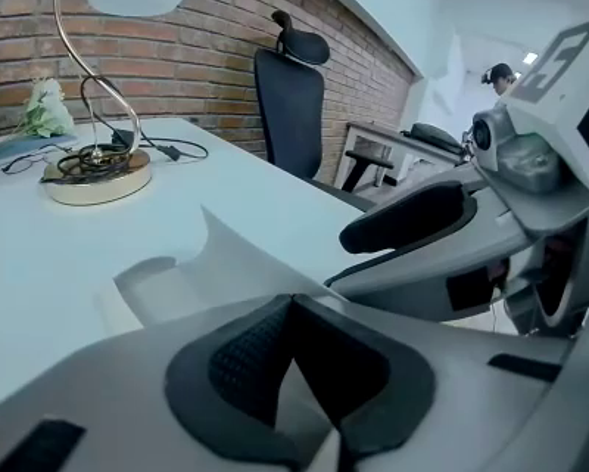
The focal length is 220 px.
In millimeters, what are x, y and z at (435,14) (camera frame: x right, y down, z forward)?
(1560, -2260, 1391)

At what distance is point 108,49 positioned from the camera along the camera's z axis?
0.362 metres

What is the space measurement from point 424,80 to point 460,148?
4.412ft

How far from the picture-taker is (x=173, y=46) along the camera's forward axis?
0.482 meters

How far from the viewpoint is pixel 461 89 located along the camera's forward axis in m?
3.186

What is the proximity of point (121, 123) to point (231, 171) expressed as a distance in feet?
1.456

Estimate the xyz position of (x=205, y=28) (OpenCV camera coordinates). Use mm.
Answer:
(-305, -677, 509)

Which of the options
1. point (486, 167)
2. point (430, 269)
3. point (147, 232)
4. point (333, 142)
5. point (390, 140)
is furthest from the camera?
point (333, 142)

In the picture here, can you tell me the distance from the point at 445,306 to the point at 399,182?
9.731 ft

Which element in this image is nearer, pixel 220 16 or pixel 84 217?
pixel 84 217

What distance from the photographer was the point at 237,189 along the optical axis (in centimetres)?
31.1

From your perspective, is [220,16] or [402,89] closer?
[220,16]

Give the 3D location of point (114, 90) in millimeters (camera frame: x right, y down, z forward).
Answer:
(-216, -160, 180)

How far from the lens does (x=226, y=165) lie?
1.210ft

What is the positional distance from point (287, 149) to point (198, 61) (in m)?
0.458

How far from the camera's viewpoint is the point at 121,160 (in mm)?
235

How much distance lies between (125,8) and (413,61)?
2.315m

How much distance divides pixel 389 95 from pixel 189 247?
233.2 centimetres

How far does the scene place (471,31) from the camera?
1420 mm

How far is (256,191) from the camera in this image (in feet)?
1.043

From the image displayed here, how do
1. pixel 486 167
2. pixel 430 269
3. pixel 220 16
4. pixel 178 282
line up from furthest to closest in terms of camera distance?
pixel 220 16
pixel 178 282
pixel 486 167
pixel 430 269

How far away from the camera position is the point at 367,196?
7.708 ft

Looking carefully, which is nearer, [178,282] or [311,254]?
[178,282]
